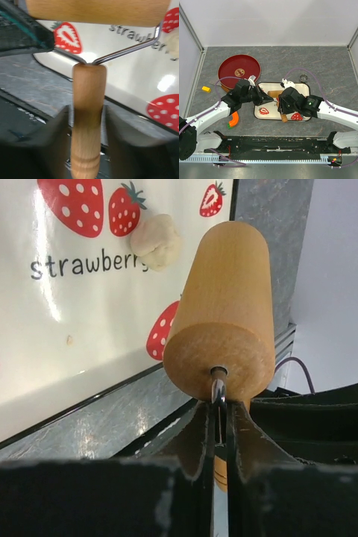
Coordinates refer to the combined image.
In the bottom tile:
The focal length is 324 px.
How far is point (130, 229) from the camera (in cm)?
25.7
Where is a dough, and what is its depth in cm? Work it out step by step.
Position in the image: (155, 241)
Edges: (134, 254), (178, 232)
Apparent size = sqrt((178 - 134)^2 + (254 - 232)^2) = 49 px
Actual size ≈ 3.9 cm
Depth = focal length * actual size / apparent size = 324 * 3.9 / 49 = 25.8 cm
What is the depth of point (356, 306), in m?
0.692
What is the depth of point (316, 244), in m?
0.683
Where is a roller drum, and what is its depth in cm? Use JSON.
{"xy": [225, 313], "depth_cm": 12.1}
